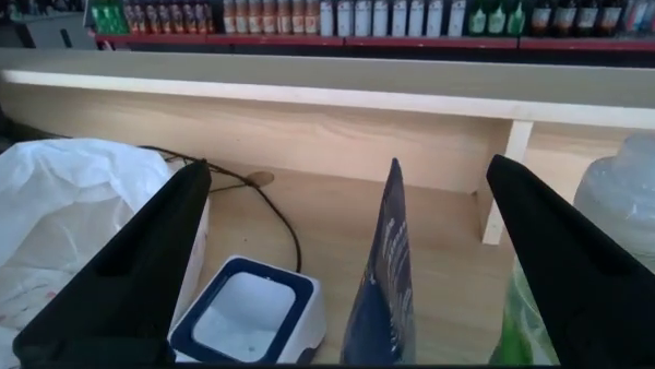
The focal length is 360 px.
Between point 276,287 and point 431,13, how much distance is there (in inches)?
66.09

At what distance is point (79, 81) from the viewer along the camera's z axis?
47.7 cm

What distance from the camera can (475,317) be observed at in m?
0.34

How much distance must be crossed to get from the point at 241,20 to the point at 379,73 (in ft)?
5.33

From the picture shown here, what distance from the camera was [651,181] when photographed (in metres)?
0.13

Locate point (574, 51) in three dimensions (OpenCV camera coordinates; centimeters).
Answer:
(101.9, -54.7, 147.7)

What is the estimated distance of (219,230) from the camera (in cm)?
46.2

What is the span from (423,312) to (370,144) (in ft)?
0.80

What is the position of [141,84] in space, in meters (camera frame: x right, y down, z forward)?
(-0.233, -0.125, 0.446)

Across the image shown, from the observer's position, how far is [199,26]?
1817 mm

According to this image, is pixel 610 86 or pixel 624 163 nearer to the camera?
pixel 624 163

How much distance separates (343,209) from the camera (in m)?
0.49

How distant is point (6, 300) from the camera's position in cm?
37.5

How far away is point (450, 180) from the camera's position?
0.50 m

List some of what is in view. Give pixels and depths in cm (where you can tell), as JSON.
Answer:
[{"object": "scanner", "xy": [250, 322], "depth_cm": 26.2}, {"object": "blue tube", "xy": [383, 283]}, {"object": "bag", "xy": [52, 206], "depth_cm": 45.9}, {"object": "pale translucent bottle", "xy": [632, 206], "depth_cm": 13.0}, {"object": "green bottle", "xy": [539, 326]}]

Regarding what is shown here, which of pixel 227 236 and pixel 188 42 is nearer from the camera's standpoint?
pixel 227 236

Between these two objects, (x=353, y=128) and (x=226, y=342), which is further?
(x=353, y=128)

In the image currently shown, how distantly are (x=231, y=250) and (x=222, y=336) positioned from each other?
18.4 cm
